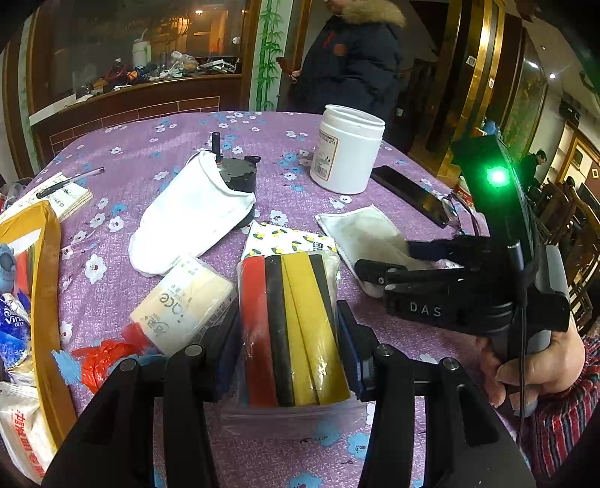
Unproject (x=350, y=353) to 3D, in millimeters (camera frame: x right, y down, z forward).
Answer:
(24, 42, 81)

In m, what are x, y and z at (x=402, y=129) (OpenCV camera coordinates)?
(1.512, -1.541, 2.516)

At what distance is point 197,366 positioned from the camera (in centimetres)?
6.8

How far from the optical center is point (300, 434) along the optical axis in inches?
4.04

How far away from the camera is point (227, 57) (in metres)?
0.842

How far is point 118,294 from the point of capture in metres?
0.147

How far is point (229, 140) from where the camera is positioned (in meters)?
0.387

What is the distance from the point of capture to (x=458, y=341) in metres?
0.155

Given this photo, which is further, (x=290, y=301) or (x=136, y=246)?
(x=136, y=246)

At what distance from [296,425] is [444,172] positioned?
2287 millimetres

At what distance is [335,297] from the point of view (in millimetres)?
112

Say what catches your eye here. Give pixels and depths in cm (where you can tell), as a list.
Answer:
- yellow box (45, 300)
- purple floral tablecloth (158, 150): 33.1 cm
- white sock (188, 222): 17.3 cm
- black motor (240, 173): 19.7 cm
- cream wrapped roll (184, 300): 13.4 cm
- lemon-print tissue pack (285, 237): 18.3 cm

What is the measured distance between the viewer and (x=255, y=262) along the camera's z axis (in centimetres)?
12.1

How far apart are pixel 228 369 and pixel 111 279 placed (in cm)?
14.9

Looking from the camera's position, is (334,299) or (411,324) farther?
(411,324)

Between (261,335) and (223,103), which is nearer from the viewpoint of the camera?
(261,335)

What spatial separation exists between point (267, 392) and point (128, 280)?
150 millimetres

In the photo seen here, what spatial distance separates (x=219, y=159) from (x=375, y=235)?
0.168 metres
